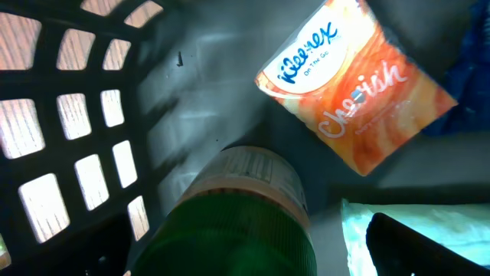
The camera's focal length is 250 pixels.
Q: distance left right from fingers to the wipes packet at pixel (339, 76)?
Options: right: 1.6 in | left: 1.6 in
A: right: 1.6 in
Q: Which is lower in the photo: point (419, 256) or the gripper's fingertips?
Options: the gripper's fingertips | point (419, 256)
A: point (419, 256)
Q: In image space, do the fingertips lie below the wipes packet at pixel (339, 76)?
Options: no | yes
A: yes
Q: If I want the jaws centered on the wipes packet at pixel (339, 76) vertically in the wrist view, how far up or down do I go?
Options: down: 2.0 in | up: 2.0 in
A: up: 2.0 in
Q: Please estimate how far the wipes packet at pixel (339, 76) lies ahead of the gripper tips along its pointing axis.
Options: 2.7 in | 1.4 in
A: 1.4 in
